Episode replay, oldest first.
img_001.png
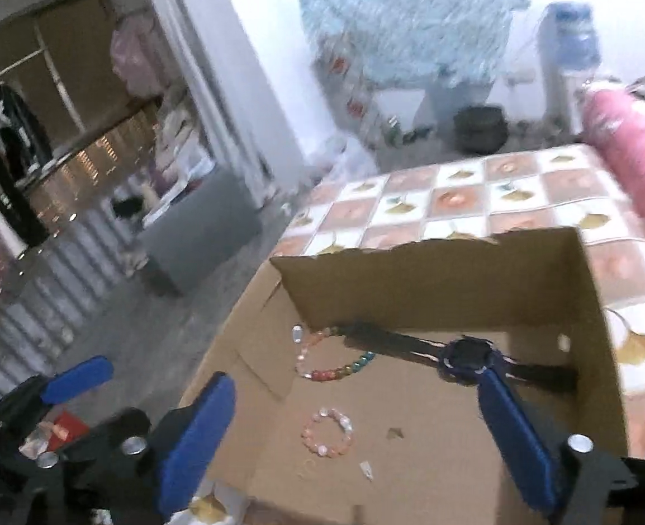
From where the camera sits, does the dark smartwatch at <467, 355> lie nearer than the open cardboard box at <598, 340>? Nope
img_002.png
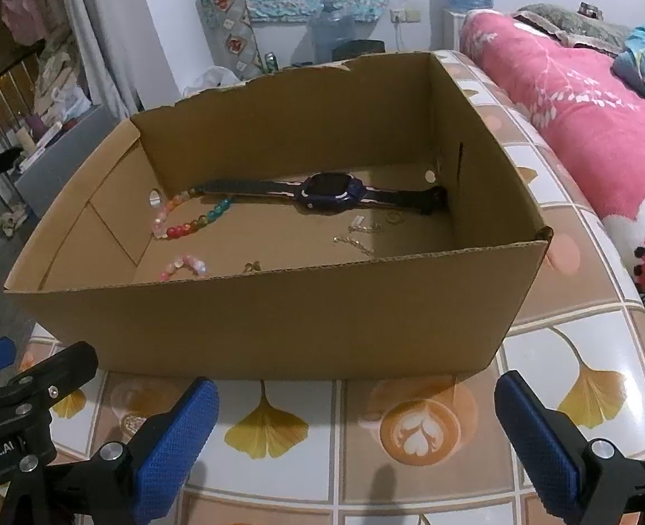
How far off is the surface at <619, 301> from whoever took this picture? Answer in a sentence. The camera is separated from the surface at <619, 301> by 16.2 centimeters.
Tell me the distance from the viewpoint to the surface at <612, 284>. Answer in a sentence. The surface at <612, 284> lies at roughly 17.2 centimeters from the camera.
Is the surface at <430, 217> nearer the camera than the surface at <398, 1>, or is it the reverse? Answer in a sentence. Looking at the surface at <430, 217> and the surface at <398, 1>, the camera sits closer to the surface at <430, 217>.
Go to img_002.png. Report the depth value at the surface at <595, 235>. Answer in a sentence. Seen from the camera, the surface at <595, 235> lies at a depth of 20.2 centimeters.
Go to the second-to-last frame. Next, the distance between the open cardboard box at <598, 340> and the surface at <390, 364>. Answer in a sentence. Taking depth into account, the open cardboard box at <598, 340> and the surface at <390, 364> are 20.6 centimeters apart.
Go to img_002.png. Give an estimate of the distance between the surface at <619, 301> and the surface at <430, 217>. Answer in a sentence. Measured point to point, the surface at <619, 301> and the surface at <430, 217> are 16.1 centimeters apart.
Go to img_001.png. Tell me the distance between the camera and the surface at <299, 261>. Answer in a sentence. Seen from the camera, the surface at <299, 261> lies at a depth of 34.4 centimeters.
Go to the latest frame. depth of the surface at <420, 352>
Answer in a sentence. The camera is separated from the surface at <420, 352> by 16.1 centimeters.
